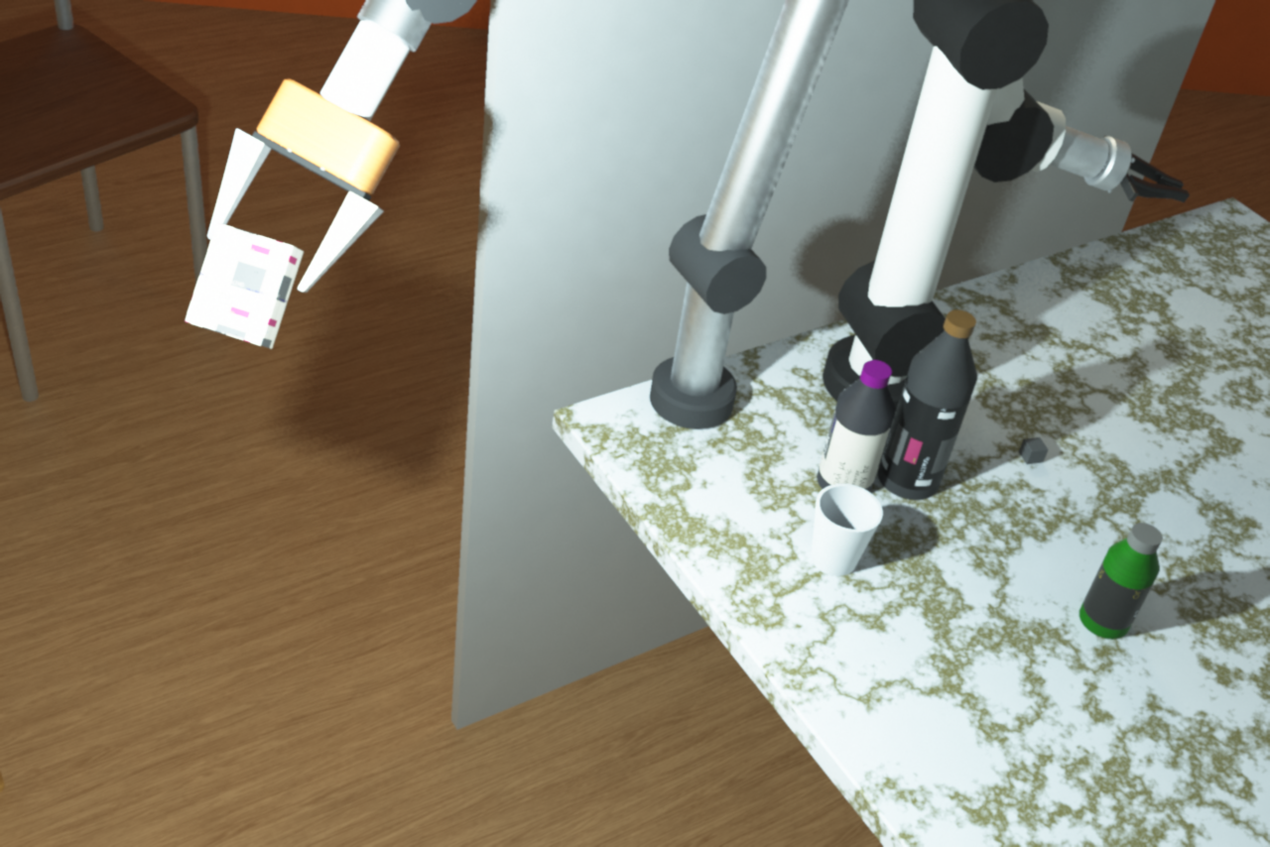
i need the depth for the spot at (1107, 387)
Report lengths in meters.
1.80

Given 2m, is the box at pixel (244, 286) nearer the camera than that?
yes

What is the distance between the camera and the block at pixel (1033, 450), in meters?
1.66

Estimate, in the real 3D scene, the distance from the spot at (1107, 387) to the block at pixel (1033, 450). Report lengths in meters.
0.20

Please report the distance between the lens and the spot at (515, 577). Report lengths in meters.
2.09

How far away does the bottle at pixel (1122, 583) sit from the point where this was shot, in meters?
1.44

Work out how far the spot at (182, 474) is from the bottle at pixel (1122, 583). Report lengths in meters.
1.72

